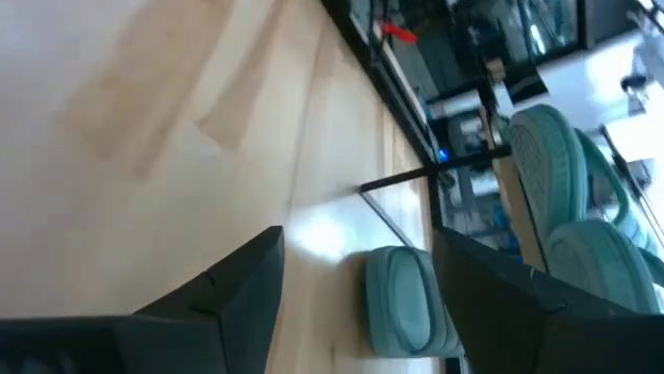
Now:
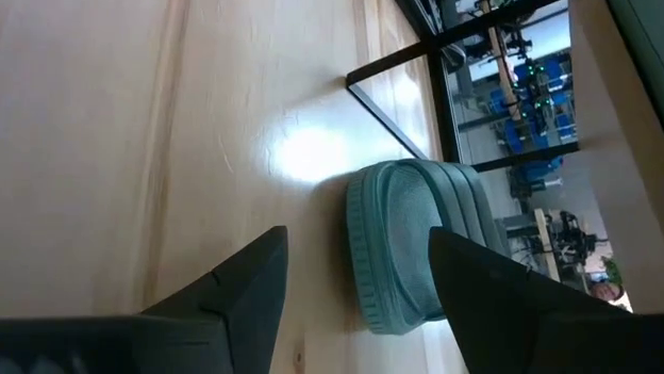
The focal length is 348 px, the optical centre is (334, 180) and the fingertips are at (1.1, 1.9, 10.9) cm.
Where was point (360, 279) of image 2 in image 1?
[373, 325]
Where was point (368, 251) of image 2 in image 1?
[380, 306]
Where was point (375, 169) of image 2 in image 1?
[383, 250]
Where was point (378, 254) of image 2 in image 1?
[385, 307]
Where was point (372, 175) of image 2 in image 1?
[382, 253]
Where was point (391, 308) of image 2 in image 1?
[391, 342]
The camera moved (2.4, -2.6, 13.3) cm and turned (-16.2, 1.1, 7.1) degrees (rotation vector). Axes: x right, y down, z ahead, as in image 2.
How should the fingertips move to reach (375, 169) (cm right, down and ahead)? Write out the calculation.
In image 1: (383, 250)
Lens distortion: small
With the camera's turn undone = (383, 250) rotated by (16.2, -1.1, -7.1) degrees = (378, 145)
Parallax in y = 145 - 169 = -24 px
Pixels from centre = 145 - 180 = -35 px
Depth = (focal length * move down - pixels from centre * move ahead) / parallax = (348 * (-2.6) - (-35) * 13.3) / (-24) = (-904.8 - (-465.5)) / (-24) = -439.3 / (-24) = 18.3 cm
Right of the camera = (x - centre x) * depth / focal length = (375 - 334) * 18.3 / 348 = 2.2 cm
Down from the camera = (y - centre y) * depth / focal length = (169 - 180) * 18.3 / 348 = -0.6 cm
From the fingertips = (right, down, depth) - fingertips = (2.2, -0.6, 18.3) - (1.1, 1.9, 10.9) = (1.1, -2.5, 7.4) cm
Between the fingers? no
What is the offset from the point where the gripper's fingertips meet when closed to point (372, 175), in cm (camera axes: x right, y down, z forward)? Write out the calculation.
In image 1: (382, 253)
Lens distortion: small
With the camera's turn undone = (382, 253) rotated by (16.2, -1.1, -7.1) degrees = (377, 148)
Parallax in y = 148 - 175 = -27 px
Pixels from centre = 148 - 180 = -32 px
Depth = (focal length * move down - pixels from centre * move ahead) / parallax = (348 * (-2.6) - (-32) * 13.3) / (-27) = (-904.8 - (-425.6)) / (-27) = -479.2 / (-27) = 17.7 cm
Right of the camera = (x - centre x) * depth / focal length = (372 - 334) * 17.7 / 348 = 1.9 cm
Down from the camera = (y - centre y) * depth / focal length = (175 - 180) * 17.7 / 348 = -0.3 cm
From the fingertips = (right, down, depth) - fingertips = (1.9, -0.3, 17.7) - (1.1, 1.9, 10.9) = (0.8, -2.2, 6.8) cm
Between the fingers? no
